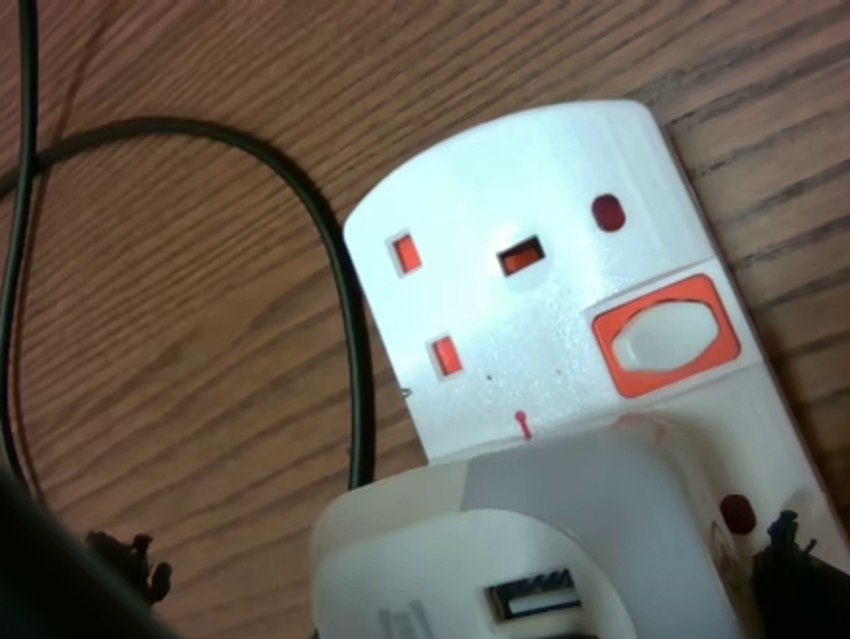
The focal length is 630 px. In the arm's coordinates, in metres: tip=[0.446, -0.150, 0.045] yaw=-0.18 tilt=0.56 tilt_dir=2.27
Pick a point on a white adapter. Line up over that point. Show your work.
White adapter: pixel (497, 580)
Where the gripper would land: (450, 572)
Offset right in the image ≈ 0.010 m
Offset up in the image ≈ 0.004 m
Image right, in the arm's axes = (cos(yaw), sin(yaw)) = (cos(-0.18), sin(-0.18)) = (0.984, -0.179)
Image up, in the arm's axes = (-sin(yaw), cos(yaw)) = (0.179, 0.984)
Move = offset right * image right + offset up * image up = 0.010 * (0.984, -0.179) + 0.004 * (0.179, 0.984) = (0.011, 0.002) m
Goal = tip + move = (0.446, -0.150) + (0.011, 0.002) = (0.457, -0.148) m
Length of the move = sqrt(0.011^2 + 0.002^2) = 0.011 m
Lined up to begin with (within 0.02 m)? 0.011 < 0.02, so yes
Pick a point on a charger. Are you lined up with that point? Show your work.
Charger: pixel (400, 559)
Where the gripper would land: (450, 572)
Offset right in the image ≈ -0.005 m
Offset up in the image ≈ 0.004 m
Image right, in the arm's axes = (cos(yaw), sin(yaw)) = (cos(-0.18), sin(-0.18)) = (0.984, -0.179)
Image up, in the arm's axes = (-sin(yaw), cos(yaw)) = (0.179, 0.984)
Move = offset right * image right + offset up * image up = -0.005 * (0.984, -0.179) + 0.004 * (0.179, 0.984) = (-0.004, 0.005) m
Goal = tip + move = (0.446, -0.150) + (-0.004, 0.005) = (0.442, -0.145) m
Length of the move = sqrt((-0.004)^2 + 0.005^2) = 0.006 m
Lined up (within 0.02 m)? 0.006 < 0.02, so yes
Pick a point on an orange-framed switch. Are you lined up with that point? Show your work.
Orange-framed switch: pixel (668, 335)
Where the gripper would land: (450, 572)
Offset right in the image ≈ 0.027 m
Offset up in the image ≈ 0.035 m
Image right, in the arm's axes = (cos(yaw), sin(yaw)) = (cos(-0.18), sin(-0.18)) = (0.984, -0.179)
Image up, in the arm's axes = (-sin(yaw), cos(yaw)) = (0.179, 0.984)
Move = offset right * image right + offset up * image up = 0.027 * (0.984, -0.179) + 0.035 * (0.179, 0.984) = (0.033, 0.030) m
Goal = tip + move = (0.446, -0.150) + (0.033, 0.030) = (0.479, -0.120) m
Length of the move = sqrt(0.033^2 + 0.030^2) = 0.045 m
Lined up (within 0.02 m)? 0.045 >= 0.02, so no
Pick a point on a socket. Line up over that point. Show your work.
Socket: pixel (535, 272)
Where the gripper would land: (450, 572)
Offset right in the image ≈ 0.004 m
Offset up in the image ≈ 0.046 m
Image right, in the arm's axes = (cos(yaw), sin(yaw)) = (cos(-0.18), sin(-0.18)) = (0.984, -0.179)
Image up, in the arm's axes = (-sin(yaw), cos(yaw)) = (0.179, 0.984)
Move = offset right * image right + offset up * image up = 0.004 * (0.984, -0.179) + 0.046 * (0.179, 0.984) = (0.012, 0.045) m
Goal = tip + move = (0.446, -0.150) + (0.012, 0.045) = (0.458, -0.105) m
Length of the move = sqrt(0.012^2 + 0.045^2) = 0.047 m
Lined up to begin with (within 0.02 m)? 0.047 >= 0.02, so no
